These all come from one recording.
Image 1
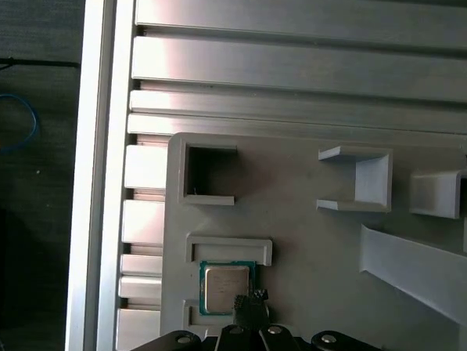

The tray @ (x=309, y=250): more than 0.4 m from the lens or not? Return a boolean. False
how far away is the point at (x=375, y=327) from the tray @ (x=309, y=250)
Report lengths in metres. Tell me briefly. Straight line: 0.075 m.
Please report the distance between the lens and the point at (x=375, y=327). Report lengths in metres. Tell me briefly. About 0.222 m.
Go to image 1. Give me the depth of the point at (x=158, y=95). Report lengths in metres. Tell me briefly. The camera is 0.228 m from the point at (x=158, y=95).
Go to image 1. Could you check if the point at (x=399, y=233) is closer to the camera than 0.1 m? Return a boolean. False
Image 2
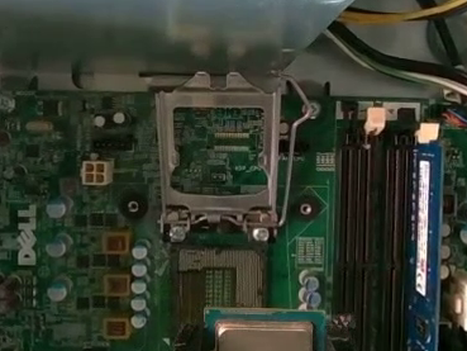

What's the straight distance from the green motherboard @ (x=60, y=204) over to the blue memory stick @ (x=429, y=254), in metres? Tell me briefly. About 0.151 m apart.
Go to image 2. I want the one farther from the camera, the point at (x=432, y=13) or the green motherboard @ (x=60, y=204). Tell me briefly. The green motherboard @ (x=60, y=204) is further away.
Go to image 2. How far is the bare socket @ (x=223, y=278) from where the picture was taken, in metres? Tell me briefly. 0.222 m or so.
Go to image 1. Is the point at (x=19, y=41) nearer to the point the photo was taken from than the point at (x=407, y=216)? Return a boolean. False
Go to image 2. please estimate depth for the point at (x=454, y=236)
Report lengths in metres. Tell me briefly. It's 0.218 m away.
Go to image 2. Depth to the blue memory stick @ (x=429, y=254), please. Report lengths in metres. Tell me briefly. The depth is 0.197 m.
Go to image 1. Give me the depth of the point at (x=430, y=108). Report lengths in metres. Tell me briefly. It's roughly 0.236 m from the lens.
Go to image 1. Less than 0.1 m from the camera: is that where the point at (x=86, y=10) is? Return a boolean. False
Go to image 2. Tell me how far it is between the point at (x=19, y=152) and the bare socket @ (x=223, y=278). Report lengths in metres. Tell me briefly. Straight line: 0.104 m.
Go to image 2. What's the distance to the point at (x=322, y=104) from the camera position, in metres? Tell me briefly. I'd say 0.217 m.
